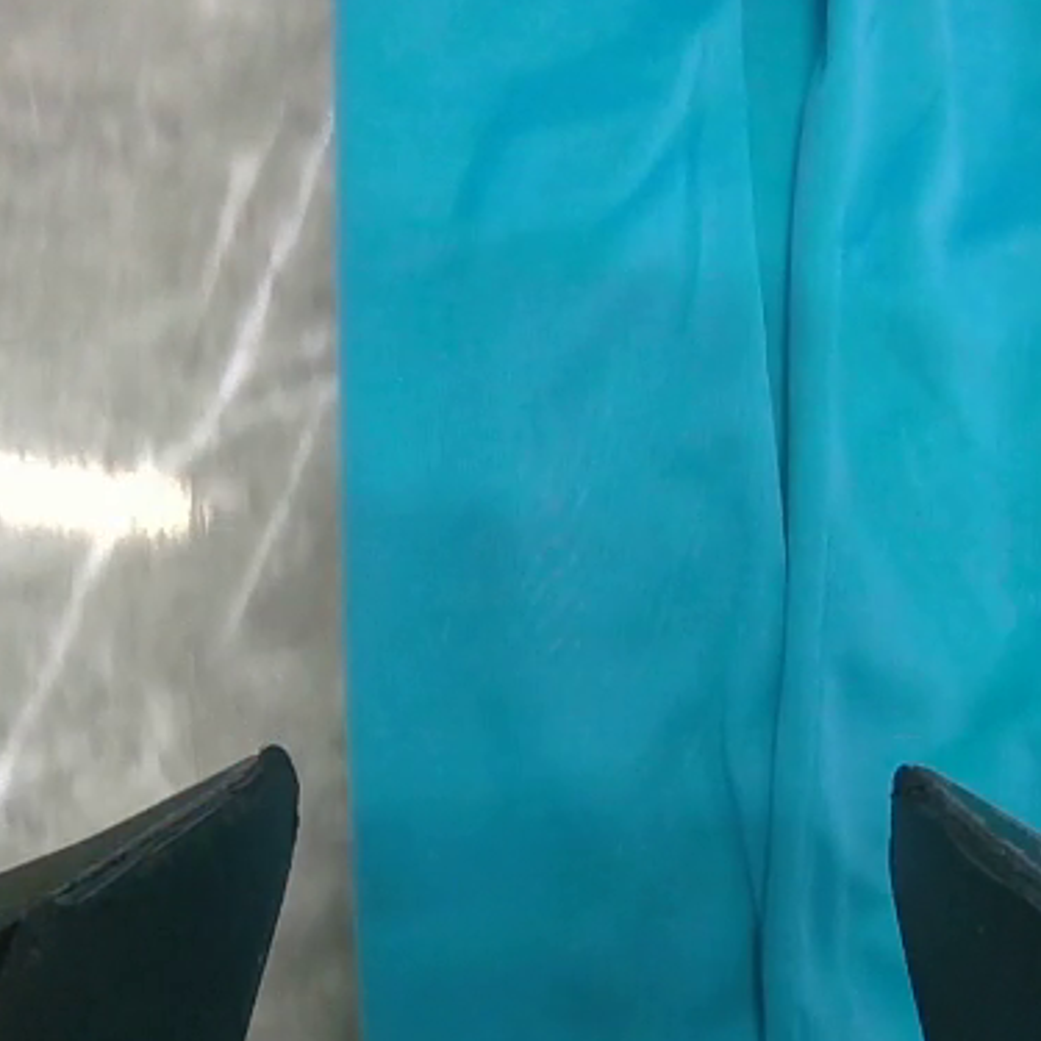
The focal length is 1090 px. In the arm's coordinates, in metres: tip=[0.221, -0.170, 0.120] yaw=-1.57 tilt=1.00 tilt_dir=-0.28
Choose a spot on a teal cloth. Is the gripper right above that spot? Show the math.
Teal cloth: pixel (720, 262)
Going straight down, the gripper lands at: (421, 758)
Offset right in the picture ≈ 0.070 m
Offset up in the picture ≈ 0.124 m
Picture right, in the arm's axes = (cos(yaw), sin(yaw)) = (cos(-1.57), sin(-1.57)) = (0.001, -1.000)
Picture up, in the arm's axes = (-sin(yaw), cos(yaw)) = (1.000, 0.001)
Move = offset right * picture right + offset up * picture up = 0.070 * (0.001, -1.000) + 0.124 * (1.000, 0.001) = (0.124, -0.070) m
Target = tip + move = (0.221, -0.170) + (0.124, -0.070) = (0.345, -0.240) m
Length of the move = sqrt(0.124^2 + (-0.070)^2) = 0.142 m
Lined up (within 0.02 m)? 0.142 >= 0.02, so no
